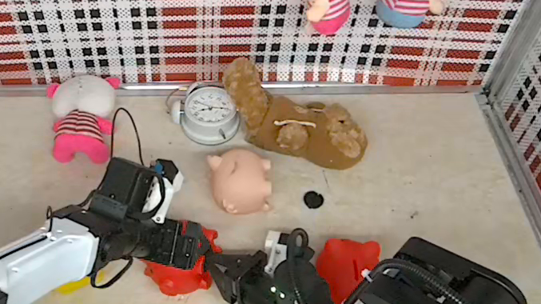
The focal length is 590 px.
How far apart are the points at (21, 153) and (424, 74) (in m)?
0.855
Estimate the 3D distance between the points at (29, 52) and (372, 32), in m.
0.712
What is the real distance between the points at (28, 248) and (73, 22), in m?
0.681
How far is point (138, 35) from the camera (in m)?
1.196
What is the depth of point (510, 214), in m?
1.049
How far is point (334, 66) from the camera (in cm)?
127.8
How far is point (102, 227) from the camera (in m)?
0.683
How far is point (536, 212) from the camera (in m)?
1.097
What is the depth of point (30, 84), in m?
1.287
